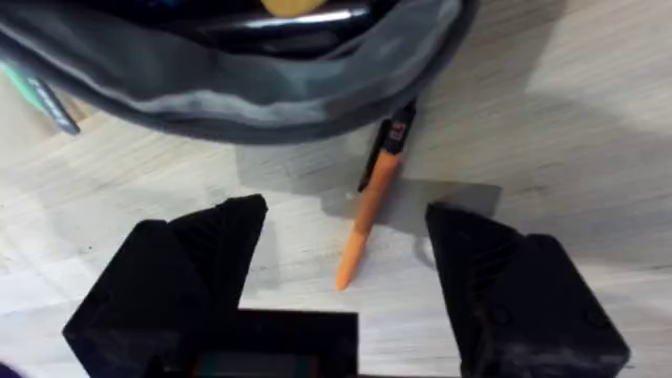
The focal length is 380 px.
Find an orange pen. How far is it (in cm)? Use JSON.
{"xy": [393, 132], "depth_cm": 17.5}
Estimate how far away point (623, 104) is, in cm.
15.3
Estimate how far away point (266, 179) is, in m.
0.220
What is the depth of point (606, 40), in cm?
14.1
